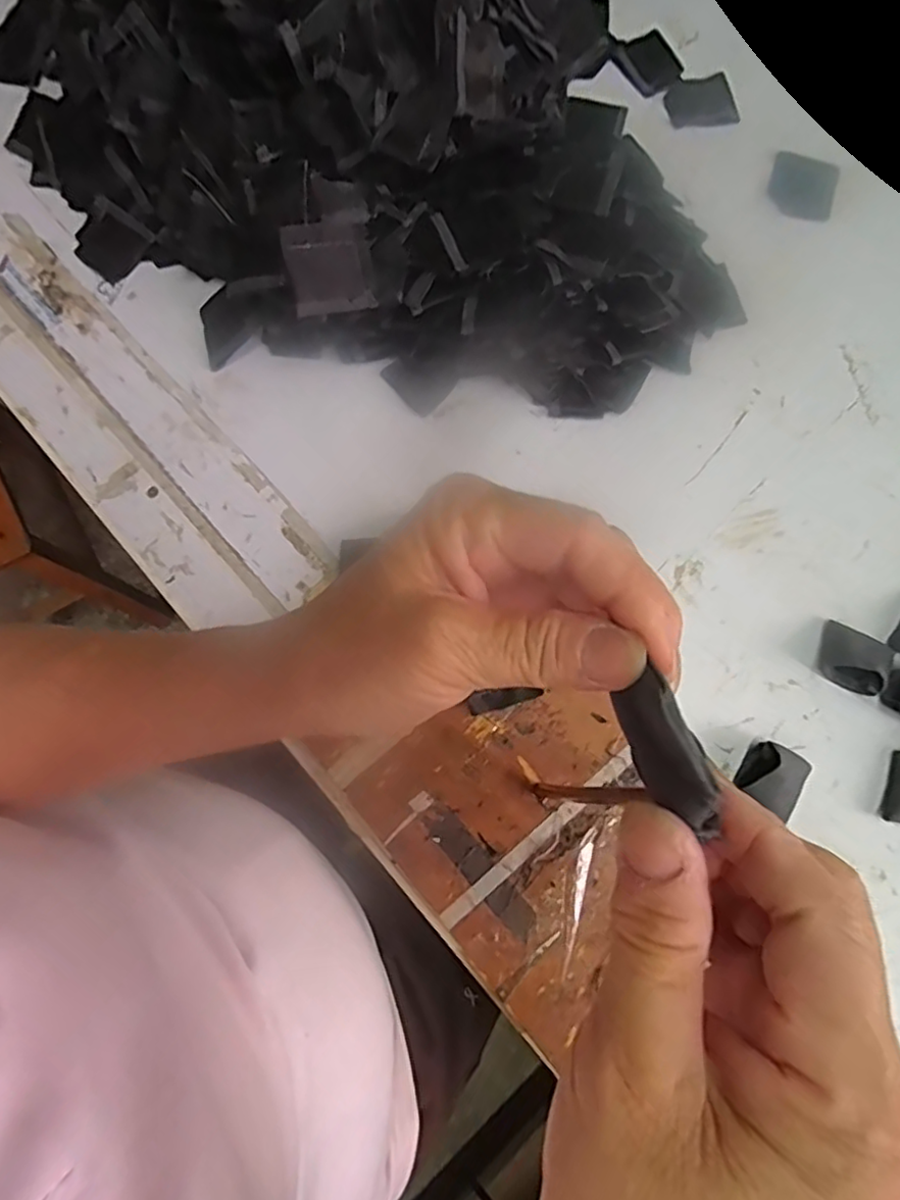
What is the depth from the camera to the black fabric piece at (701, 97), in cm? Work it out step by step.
Edges: (662, 100), (735, 100)
True size across the line of sight ≈ 5.8 cm
Apparent size = 735 - 662 = 73 px
Focal length ≈ 620 px
Depth = focal length × true size / apparent size = 620 × 5.8 / 73 = 49.3 cm
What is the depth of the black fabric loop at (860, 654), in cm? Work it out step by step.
Edges: (818, 645), (890, 676)
True size across the line of sight ≈ 4.8 cm
Apparent size = √((890 - 818)² + (676 - 645)²) = 78 px
Depth = focal length × true size / apparent size = 620 × 4.8 / 78 = 38.2 cm
